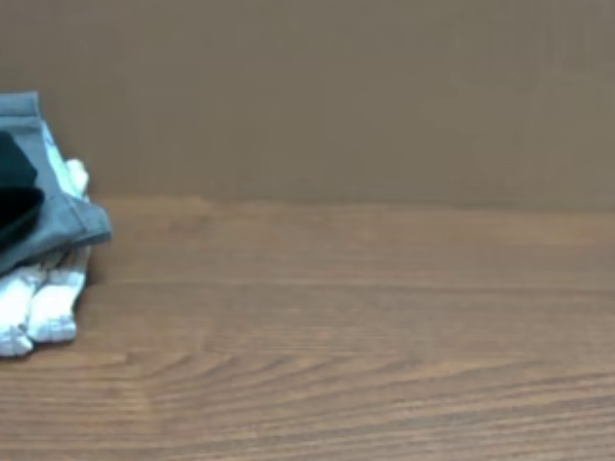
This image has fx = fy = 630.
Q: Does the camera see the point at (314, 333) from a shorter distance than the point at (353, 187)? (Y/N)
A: Y.
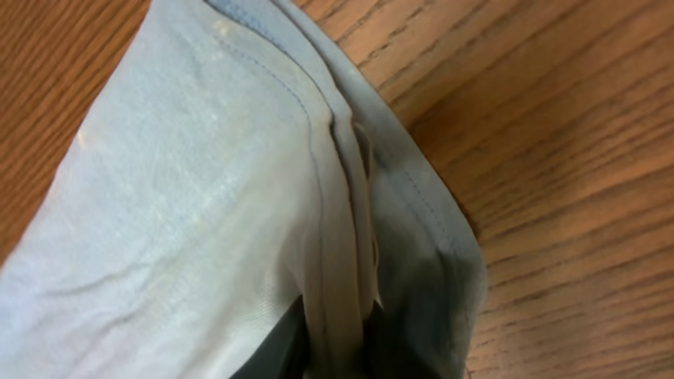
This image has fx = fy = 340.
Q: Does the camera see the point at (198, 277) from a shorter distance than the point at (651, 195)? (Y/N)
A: N.
